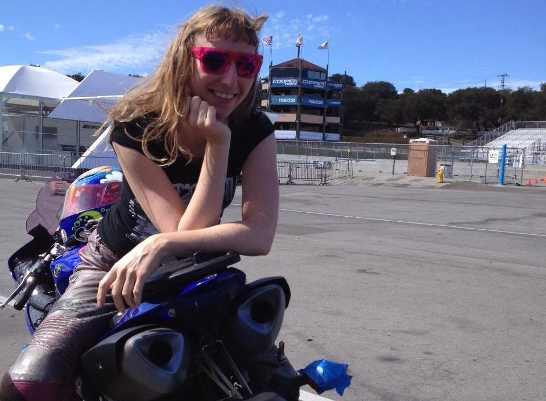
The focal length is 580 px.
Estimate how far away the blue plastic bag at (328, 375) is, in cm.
222.7
